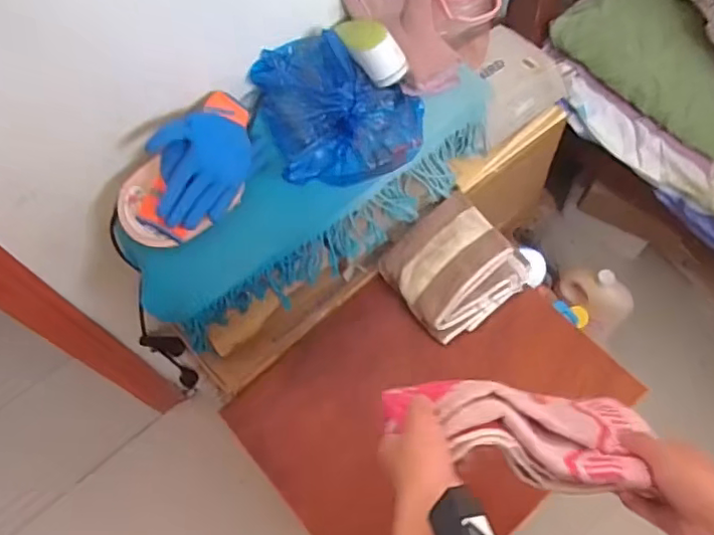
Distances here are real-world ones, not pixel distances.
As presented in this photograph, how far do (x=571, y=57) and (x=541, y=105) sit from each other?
11.1 centimetres

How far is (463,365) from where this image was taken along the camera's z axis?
0.896 metres

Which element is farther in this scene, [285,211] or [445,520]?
[285,211]

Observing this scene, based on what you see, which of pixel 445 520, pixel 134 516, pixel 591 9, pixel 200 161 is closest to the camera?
pixel 445 520

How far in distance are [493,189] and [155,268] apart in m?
0.568

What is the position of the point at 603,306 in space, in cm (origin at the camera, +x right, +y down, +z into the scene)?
(48.9, 7.7, 119.4)

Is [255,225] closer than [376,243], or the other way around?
[255,225]

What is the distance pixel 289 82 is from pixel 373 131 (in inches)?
5.46

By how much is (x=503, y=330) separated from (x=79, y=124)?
0.656 meters

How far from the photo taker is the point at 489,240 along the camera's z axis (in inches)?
36.99

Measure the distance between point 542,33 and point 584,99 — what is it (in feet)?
0.449

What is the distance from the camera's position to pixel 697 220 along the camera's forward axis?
39.27 inches

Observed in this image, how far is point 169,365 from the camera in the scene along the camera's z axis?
45.21 inches

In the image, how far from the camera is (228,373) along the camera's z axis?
2.845ft

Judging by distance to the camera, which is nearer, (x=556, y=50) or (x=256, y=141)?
(x=256, y=141)

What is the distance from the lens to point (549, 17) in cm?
103.5

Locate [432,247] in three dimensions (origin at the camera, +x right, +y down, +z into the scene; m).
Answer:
(0.116, -0.030, 0.923)

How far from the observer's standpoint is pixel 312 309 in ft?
3.030

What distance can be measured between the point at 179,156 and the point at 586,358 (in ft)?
2.074

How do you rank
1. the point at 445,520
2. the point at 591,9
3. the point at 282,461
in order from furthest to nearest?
the point at 591,9 → the point at 282,461 → the point at 445,520

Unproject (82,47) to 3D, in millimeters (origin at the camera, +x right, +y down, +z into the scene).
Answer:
(-348, -279, 766)

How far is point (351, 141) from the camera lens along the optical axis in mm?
787

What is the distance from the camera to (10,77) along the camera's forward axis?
0.681m
